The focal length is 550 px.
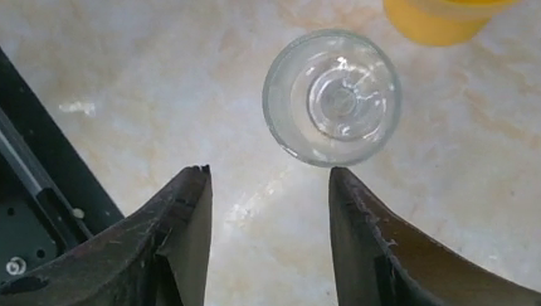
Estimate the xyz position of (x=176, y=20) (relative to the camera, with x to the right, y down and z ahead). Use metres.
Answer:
(-0.068, -0.097, 0.393)

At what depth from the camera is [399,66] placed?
36.3 centimetres

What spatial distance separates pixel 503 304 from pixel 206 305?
362 millimetres

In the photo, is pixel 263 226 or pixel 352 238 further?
pixel 263 226

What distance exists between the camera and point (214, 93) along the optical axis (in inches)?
15.42

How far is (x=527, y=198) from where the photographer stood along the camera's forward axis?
35.3 centimetres

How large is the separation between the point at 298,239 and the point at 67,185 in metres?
0.189

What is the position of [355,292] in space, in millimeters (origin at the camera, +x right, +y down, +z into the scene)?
(16, 25, 102)

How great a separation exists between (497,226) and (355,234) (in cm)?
29.2

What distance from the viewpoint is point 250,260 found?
0.396 metres

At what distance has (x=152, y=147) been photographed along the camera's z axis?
40.5 centimetres

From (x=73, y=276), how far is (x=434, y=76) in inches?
12.58

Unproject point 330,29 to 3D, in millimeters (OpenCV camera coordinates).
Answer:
(42, -86, 371)

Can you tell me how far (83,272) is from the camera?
0.080 metres

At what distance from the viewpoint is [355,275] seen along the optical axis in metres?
0.101

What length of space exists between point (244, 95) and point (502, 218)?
0.630ft

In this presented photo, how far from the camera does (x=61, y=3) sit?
1.349 feet

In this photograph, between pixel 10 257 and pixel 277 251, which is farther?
pixel 10 257

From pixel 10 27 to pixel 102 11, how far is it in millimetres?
80

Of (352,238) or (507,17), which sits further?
(507,17)

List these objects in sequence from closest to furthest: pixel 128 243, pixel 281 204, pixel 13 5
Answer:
pixel 128 243 < pixel 281 204 < pixel 13 5

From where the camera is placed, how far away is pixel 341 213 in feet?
0.391

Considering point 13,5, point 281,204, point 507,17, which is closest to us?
point 507,17
